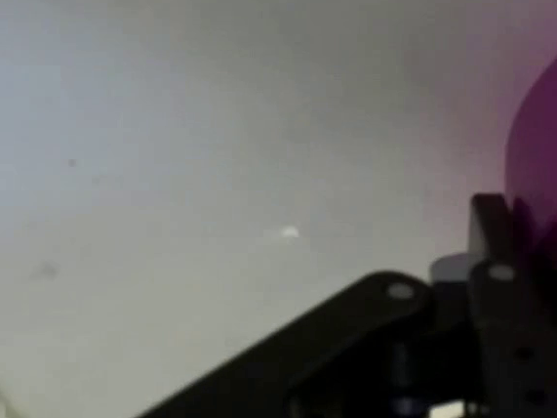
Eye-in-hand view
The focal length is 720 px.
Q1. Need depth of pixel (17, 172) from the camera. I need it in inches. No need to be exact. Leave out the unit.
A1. 6

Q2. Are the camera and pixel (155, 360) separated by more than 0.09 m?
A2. yes

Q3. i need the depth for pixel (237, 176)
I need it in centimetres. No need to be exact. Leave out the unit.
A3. 18

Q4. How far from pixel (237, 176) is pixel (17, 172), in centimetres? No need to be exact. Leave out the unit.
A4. 5

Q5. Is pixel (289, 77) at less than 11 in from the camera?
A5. yes

